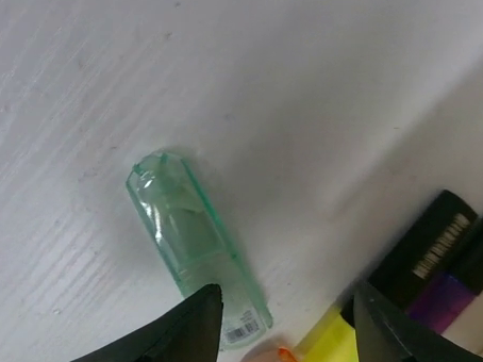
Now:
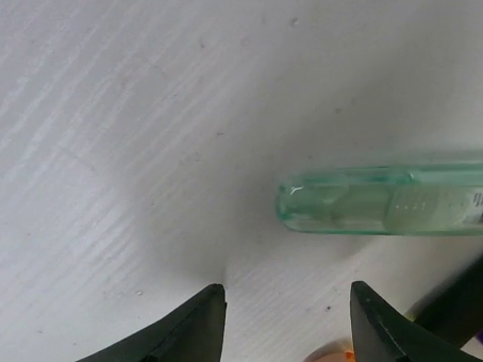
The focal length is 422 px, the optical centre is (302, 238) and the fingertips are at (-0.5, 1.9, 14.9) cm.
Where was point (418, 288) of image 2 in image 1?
[341, 278]
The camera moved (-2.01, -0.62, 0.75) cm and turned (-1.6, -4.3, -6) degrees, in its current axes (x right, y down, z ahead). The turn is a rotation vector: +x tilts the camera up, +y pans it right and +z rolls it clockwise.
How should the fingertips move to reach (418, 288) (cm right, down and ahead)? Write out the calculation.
Match in image 1: (341, 278)
Lens distortion: small
With the camera's turn undone = (341, 278) rotated by (1.6, 4.3, 6) degrees = (369, 272)
Disparity in x = 369 - 418 = -49 px
Pixels from centre = 369 - 302 = 67 px
Depth = (focal length * move right - pixels from centre * move ahead) / disparity = (422 * (-2.01) - 67 * 0.75) / (-49) = (-848.22 - 50.25) / (-49) = -898.47 / (-49) = 18.3 cm
Right of the camera = (x - centre x) * depth / focal length = (418 - 302) * 18.3 / 422 = 5.0 cm
Down from the camera = (y - centre y) * depth / focal length = (288 - 238) * 18.3 / 422 = 2.2 cm
Offset = (right, down, depth) - fingertips = (5.0, 2.2, 18.3) - (-0.5, 1.9, 14.9) = (5.5, 0.3, 3.4) cm
Between the fingers? no
